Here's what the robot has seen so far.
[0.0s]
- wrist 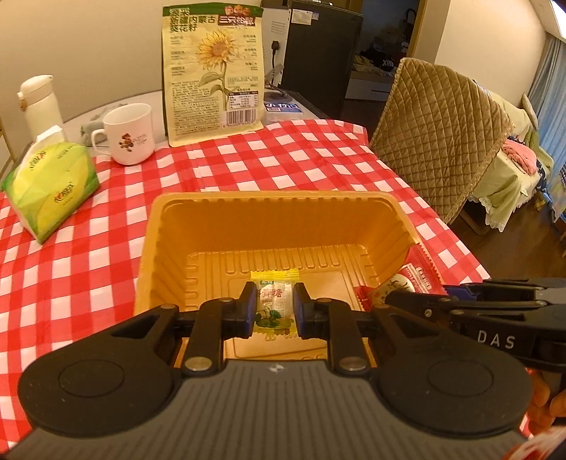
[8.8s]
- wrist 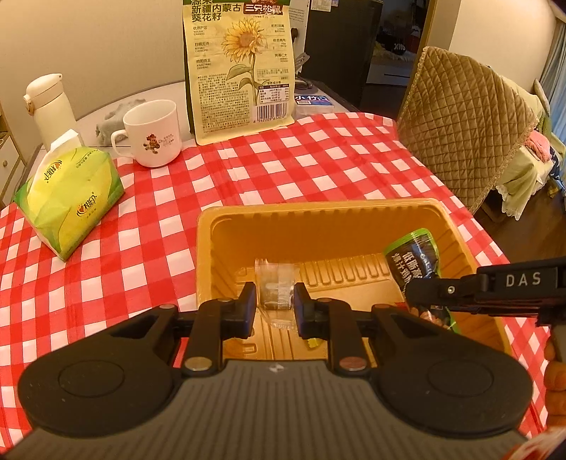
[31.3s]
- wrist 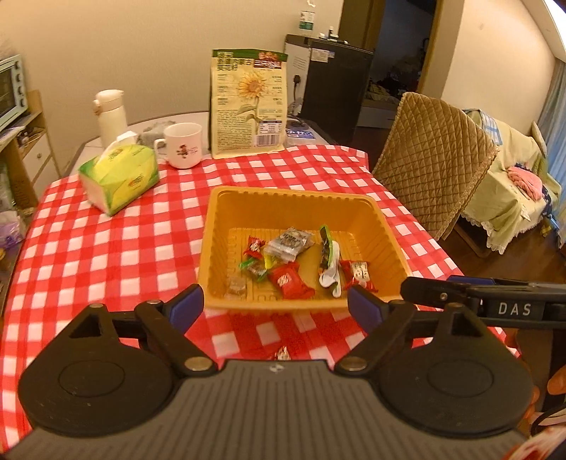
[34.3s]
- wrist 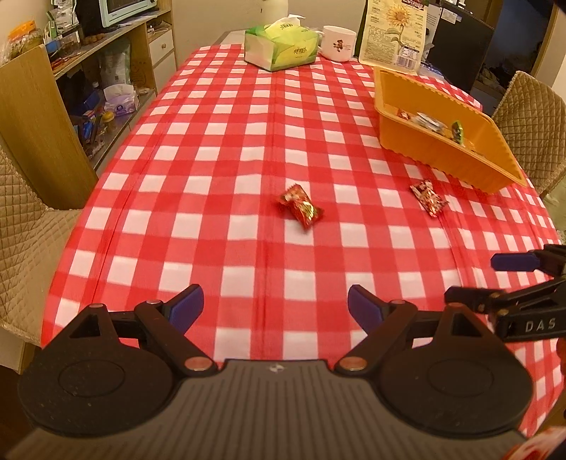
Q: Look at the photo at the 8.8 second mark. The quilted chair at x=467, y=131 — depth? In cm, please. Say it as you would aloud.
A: Sixty-one centimetres.
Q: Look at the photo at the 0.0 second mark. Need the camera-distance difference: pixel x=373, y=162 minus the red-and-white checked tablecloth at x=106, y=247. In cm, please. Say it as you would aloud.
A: Twenty centimetres.
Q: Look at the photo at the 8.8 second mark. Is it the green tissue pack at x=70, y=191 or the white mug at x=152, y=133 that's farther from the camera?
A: The white mug.
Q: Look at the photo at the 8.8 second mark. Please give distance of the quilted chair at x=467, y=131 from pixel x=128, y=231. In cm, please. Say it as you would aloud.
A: Eighty-seven centimetres.
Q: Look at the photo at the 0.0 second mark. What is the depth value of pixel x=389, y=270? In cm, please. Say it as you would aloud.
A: Twenty-eight centimetres.
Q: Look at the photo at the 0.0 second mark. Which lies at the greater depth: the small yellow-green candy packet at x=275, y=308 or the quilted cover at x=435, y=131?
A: The quilted cover.
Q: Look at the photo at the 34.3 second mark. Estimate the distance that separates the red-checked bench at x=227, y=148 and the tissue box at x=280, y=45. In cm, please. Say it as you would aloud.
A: Twenty-nine centimetres.
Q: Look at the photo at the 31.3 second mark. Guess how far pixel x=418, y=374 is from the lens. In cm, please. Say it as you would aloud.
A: Five centimetres.
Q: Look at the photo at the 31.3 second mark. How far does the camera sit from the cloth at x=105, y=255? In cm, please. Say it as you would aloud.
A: Thirty-five centimetres.
